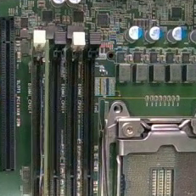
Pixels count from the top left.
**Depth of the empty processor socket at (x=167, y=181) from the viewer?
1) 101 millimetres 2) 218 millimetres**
2

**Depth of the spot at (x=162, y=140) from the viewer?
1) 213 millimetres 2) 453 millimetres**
1

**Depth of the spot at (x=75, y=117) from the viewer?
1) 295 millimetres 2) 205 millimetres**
2

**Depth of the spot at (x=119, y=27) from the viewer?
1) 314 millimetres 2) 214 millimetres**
2

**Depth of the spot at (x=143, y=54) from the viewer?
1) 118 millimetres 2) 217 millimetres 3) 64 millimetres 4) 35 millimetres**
2

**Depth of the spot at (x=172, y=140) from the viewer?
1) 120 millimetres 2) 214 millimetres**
2

